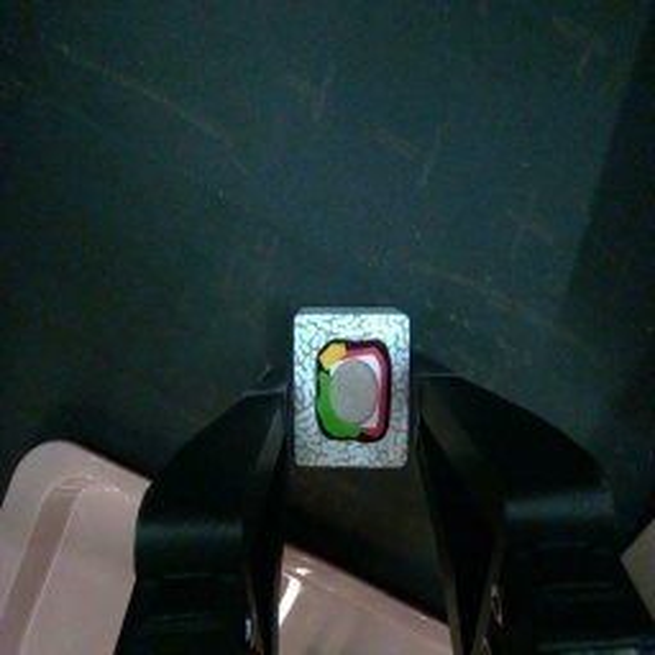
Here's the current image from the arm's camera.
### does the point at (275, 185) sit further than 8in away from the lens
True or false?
false

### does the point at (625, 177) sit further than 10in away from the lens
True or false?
false

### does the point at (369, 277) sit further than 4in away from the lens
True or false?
true

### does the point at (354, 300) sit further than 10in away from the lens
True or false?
false

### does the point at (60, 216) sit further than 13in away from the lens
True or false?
false

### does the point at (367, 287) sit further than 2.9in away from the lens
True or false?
true

